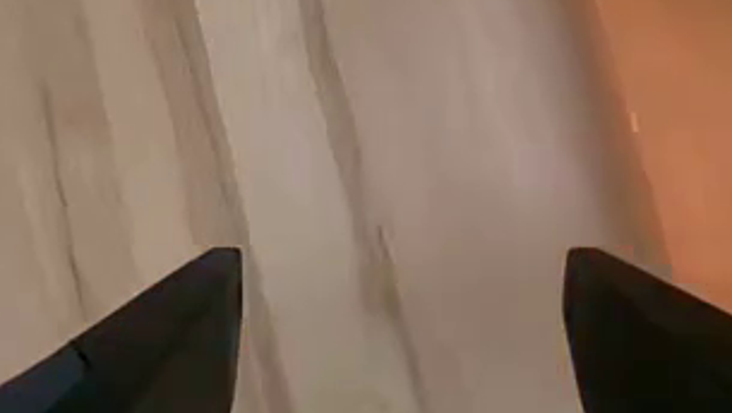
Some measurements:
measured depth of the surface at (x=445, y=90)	0.27m
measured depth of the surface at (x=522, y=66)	0.27m
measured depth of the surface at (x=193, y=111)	0.29m
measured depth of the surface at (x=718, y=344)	0.08m
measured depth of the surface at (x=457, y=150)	0.27m
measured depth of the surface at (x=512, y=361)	0.26m
